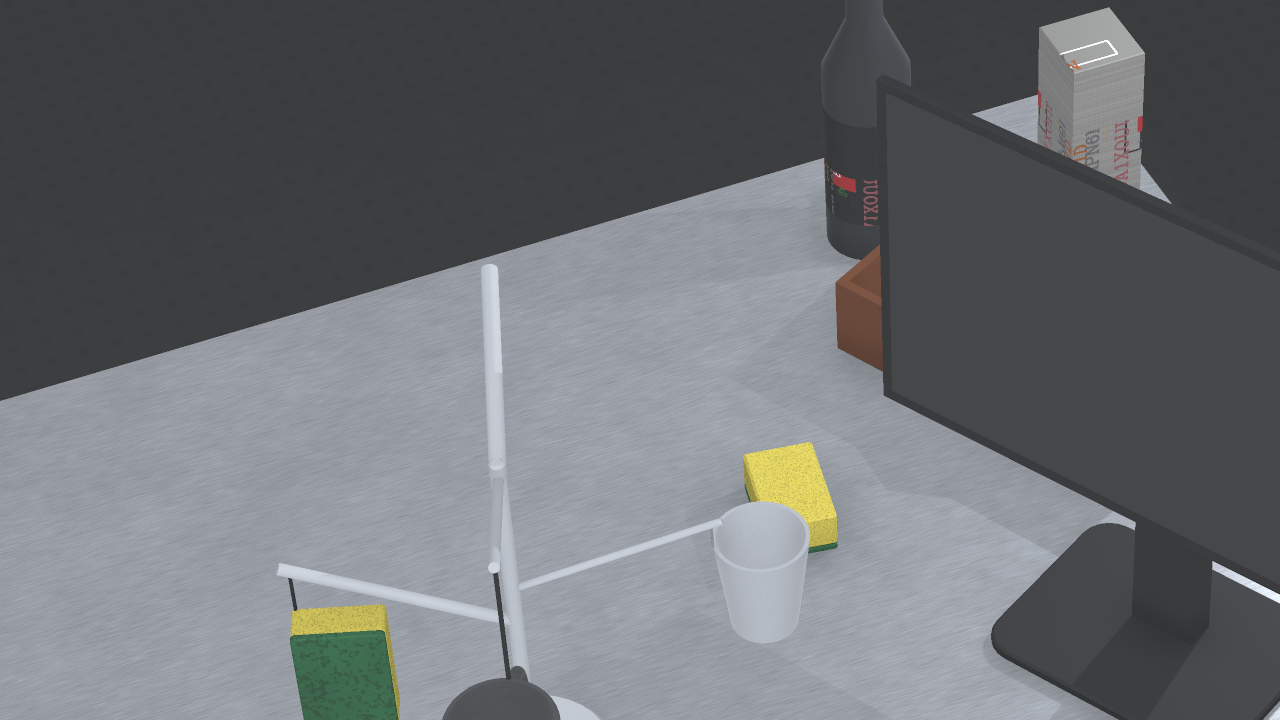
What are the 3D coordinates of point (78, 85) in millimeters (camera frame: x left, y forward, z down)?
(717, 4867, -351)

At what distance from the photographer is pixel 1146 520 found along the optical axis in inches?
113.62

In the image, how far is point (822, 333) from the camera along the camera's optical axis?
3.256m

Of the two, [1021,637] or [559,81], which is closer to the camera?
[1021,637]

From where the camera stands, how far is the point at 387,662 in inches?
109.62

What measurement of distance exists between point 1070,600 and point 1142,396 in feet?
0.835

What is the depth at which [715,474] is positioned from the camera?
3138 mm

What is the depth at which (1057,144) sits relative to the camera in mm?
3294

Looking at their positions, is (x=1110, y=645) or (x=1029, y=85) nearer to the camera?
(x=1110, y=645)

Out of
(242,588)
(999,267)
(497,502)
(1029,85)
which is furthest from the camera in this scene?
(1029,85)

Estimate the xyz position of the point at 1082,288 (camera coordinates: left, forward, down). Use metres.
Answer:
(-0.323, 2.778, -0.052)

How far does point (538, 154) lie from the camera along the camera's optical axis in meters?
4.711

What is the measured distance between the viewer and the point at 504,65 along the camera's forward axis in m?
4.844

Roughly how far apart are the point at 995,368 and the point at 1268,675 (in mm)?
319

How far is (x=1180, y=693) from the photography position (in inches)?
114.94

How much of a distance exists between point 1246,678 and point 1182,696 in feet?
0.174

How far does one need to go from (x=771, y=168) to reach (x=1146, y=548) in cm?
179.8

